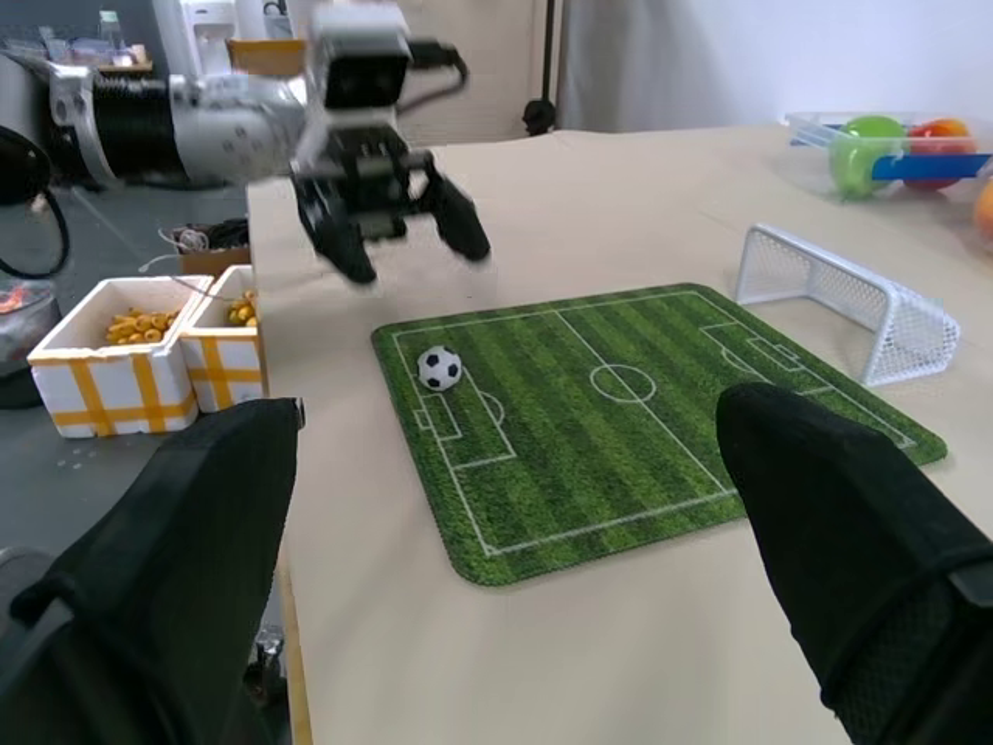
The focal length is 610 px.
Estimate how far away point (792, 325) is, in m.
0.38
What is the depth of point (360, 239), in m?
0.31
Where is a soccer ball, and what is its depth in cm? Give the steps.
Position in the image: (439, 365)
Edges: (439, 346), (439, 391)
Apparent span = 391 − 346 = 45 px
Physical span ≈ 2.4 cm
Depth = focal length × physical span ÷ apparent span = 610 × 2.4 ÷ 45 = 32.5 cm
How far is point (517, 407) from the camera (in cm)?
29.9
